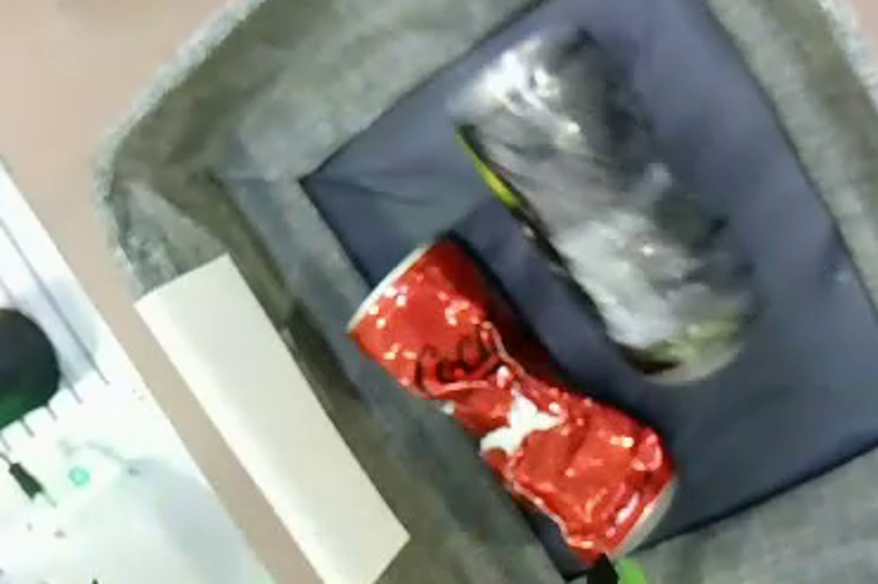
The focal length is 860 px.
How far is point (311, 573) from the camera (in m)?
0.396
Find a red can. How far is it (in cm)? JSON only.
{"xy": [434, 322], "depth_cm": 29.7}
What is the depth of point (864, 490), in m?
0.287
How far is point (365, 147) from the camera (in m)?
0.311
